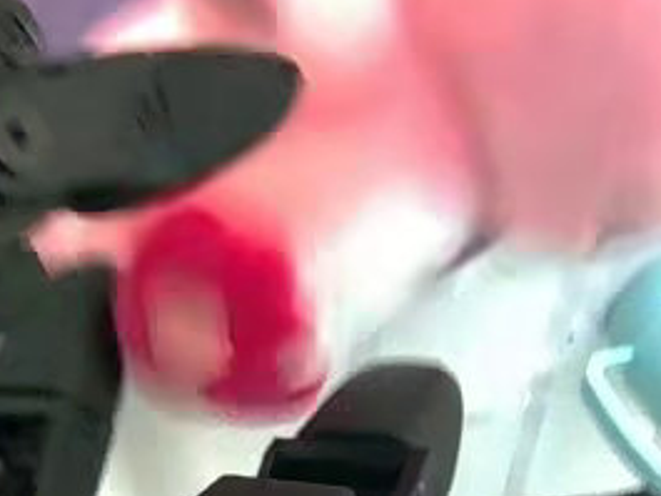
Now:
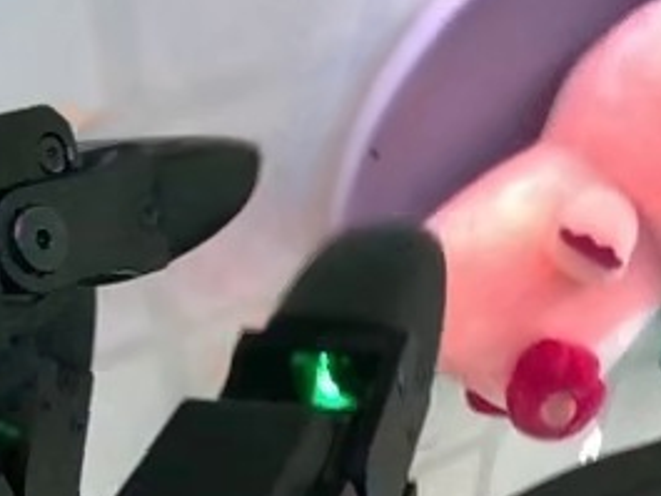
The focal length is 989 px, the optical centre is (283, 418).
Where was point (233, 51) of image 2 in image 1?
out of view
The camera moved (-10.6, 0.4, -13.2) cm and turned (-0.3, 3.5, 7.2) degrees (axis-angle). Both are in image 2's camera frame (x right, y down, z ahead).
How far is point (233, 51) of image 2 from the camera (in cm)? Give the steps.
Same point in image 1: out of view, so can't triangulate
Depth ≈ 30.2 cm
